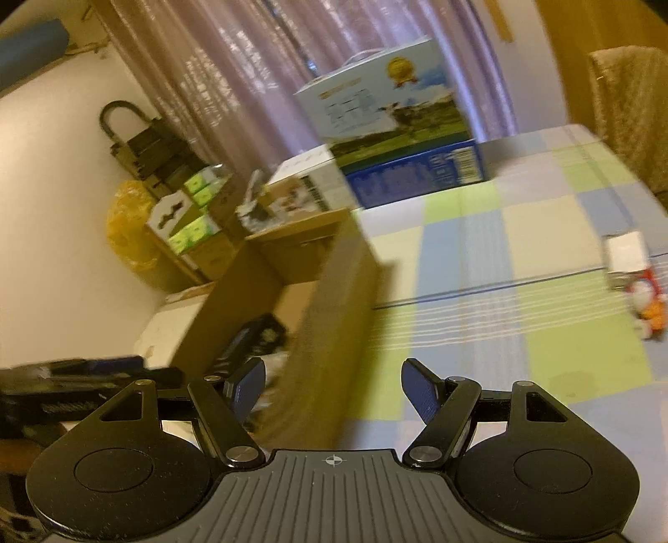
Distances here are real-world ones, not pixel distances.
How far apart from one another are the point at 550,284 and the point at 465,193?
0.902ft

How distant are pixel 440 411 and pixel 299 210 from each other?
2.257 feet

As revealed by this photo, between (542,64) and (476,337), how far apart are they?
76.0cm

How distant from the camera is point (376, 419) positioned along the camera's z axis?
0.335 m

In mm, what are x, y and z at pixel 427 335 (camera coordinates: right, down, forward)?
(119, 59, 382)

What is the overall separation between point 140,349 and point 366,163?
1487 mm

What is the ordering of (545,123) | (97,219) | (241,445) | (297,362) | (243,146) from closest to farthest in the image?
1. (241,445)
2. (297,362)
3. (545,123)
4. (97,219)
5. (243,146)

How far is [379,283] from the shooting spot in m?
0.489

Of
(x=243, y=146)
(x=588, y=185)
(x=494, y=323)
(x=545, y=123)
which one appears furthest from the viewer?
(x=243, y=146)

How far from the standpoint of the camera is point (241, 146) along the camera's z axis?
67.55 inches

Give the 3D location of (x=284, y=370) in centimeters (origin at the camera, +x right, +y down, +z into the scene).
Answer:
(-4.4, 7.3, 27.2)

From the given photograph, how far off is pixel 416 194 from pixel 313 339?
419mm

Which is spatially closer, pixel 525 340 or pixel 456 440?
pixel 456 440

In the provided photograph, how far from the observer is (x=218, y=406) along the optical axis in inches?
3.00

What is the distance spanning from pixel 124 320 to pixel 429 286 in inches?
64.81

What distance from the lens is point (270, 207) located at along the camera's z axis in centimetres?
125.2

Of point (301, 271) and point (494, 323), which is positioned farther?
point (301, 271)

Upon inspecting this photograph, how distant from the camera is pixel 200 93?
147.0 centimetres

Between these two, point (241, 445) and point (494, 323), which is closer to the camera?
point (241, 445)

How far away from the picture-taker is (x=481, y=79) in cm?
107.9

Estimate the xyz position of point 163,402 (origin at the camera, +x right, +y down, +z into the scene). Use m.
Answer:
(-0.050, 0.033, 0.077)

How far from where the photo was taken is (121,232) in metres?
1.303

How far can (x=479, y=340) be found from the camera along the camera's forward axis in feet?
1.112
